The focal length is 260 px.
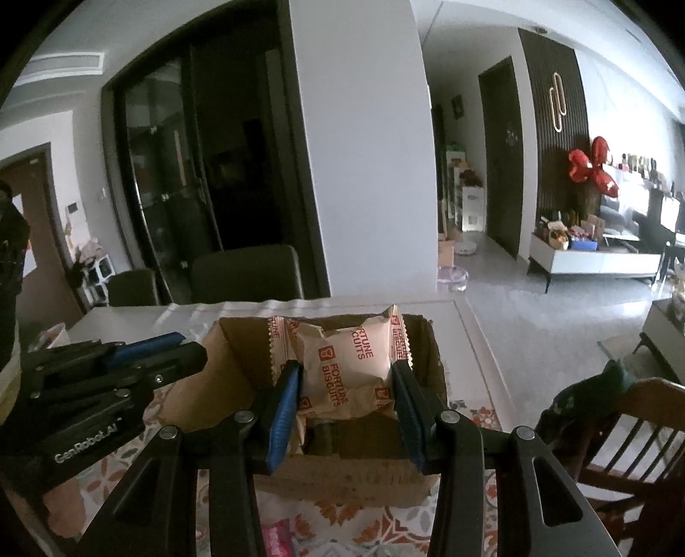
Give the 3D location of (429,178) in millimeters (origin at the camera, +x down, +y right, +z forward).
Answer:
(-550, 389, 1118)

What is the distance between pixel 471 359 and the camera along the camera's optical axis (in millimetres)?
377

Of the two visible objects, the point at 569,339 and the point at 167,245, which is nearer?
the point at 569,339

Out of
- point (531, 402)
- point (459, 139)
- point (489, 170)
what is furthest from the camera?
point (459, 139)

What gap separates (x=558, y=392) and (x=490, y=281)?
1209 millimetres

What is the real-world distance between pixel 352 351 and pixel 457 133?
439.1 cm

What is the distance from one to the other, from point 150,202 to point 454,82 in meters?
3.99

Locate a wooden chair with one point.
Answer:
(621, 440)

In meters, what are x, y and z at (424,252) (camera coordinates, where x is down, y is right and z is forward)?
(-0.221, 0.403, 1.310)

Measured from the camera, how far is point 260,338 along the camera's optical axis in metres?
0.28

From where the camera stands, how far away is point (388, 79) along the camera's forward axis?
891 mm

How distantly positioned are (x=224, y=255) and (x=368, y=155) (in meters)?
0.80

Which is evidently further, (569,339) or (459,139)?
(459,139)

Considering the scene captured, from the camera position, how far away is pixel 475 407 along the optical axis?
299 millimetres

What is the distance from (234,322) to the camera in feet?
0.90

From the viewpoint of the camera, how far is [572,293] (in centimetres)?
164.6

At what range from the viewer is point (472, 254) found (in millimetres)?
2513

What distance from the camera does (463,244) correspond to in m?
2.75
